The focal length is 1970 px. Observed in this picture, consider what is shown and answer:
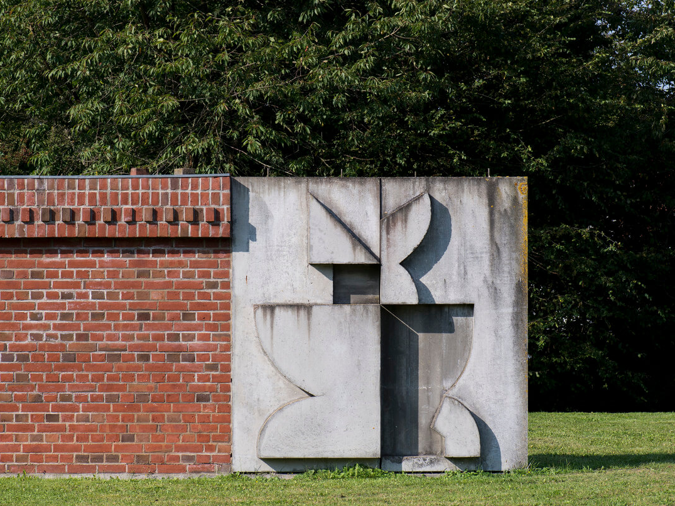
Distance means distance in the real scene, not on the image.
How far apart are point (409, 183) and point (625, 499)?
3.73 meters

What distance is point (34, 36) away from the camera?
34.5m

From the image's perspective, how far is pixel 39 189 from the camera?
17.2 metres

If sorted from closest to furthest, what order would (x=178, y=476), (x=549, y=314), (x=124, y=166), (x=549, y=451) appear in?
1. (x=178, y=476)
2. (x=549, y=451)
3. (x=124, y=166)
4. (x=549, y=314)

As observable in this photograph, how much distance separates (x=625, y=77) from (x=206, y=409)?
957 inches

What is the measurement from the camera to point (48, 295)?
17391mm

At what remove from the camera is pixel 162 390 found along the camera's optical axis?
56.7 ft

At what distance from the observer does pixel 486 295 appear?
57.8 feet

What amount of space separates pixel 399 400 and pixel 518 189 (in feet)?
7.14

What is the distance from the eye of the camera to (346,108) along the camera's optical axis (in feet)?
113

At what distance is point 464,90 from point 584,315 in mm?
5149

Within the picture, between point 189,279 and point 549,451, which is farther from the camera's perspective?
point 549,451

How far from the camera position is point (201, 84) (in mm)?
31593

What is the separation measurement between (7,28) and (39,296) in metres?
18.5

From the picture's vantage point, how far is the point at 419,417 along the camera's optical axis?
1762cm

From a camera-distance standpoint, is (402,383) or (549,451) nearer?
(402,383)

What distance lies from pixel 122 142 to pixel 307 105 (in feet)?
10.1

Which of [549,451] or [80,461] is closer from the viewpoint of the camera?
[80,461]

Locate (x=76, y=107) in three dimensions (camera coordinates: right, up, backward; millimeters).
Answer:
(-4323, 2406, -32581)

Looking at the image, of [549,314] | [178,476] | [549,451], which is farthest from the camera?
[549,314]

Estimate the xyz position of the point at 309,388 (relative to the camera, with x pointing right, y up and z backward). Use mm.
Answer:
(-242, -1187, -17292)

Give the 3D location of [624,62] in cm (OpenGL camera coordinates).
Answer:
(579, 385, -3990)

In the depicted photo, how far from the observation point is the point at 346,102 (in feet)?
109
